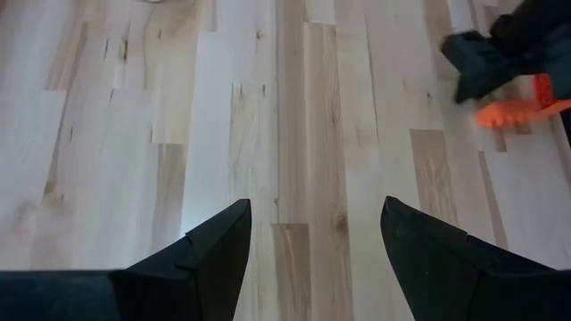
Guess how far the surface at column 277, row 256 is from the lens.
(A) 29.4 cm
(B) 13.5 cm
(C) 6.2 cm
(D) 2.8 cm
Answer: A
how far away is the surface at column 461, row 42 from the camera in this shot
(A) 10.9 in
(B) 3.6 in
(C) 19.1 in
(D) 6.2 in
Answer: A
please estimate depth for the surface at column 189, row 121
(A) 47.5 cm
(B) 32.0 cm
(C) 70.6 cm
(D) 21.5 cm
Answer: B
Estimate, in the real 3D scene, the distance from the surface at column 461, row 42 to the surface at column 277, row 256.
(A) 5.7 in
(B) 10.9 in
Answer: B
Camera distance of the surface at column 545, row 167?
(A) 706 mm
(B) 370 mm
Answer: B
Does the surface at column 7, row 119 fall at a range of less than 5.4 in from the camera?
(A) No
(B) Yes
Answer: A
